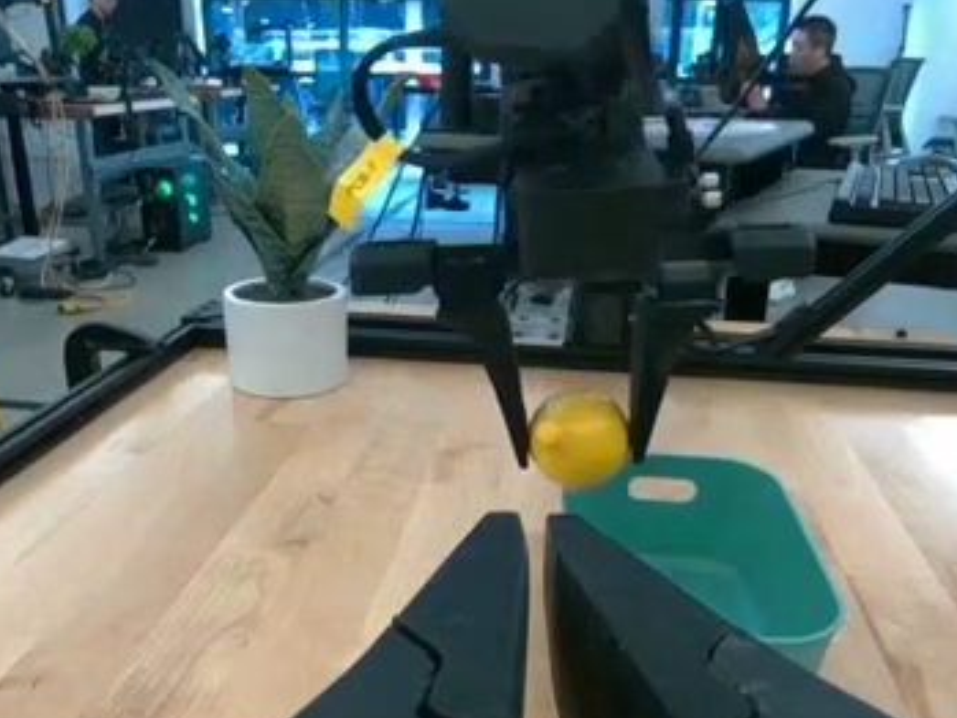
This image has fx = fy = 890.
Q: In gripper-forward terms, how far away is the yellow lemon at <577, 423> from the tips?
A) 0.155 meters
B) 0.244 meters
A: B) 0.244 meters
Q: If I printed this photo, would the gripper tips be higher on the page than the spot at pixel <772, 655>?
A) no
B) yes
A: B) yes
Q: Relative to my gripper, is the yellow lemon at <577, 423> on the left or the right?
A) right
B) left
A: A) right
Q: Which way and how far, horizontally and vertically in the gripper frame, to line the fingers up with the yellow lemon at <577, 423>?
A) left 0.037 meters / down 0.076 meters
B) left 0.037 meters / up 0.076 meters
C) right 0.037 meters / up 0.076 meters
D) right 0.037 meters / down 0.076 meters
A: D) right 0.037 meters / down 0.076 meters
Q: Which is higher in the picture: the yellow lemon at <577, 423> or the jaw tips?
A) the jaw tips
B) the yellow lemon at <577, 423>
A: B) the yellow lemon at <577, 423>
